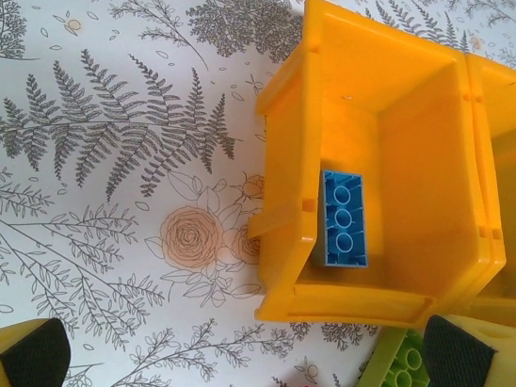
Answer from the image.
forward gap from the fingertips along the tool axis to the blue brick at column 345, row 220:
0.15 m
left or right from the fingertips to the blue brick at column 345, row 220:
right
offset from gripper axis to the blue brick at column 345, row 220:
right 0.07 m, down 0.05 m
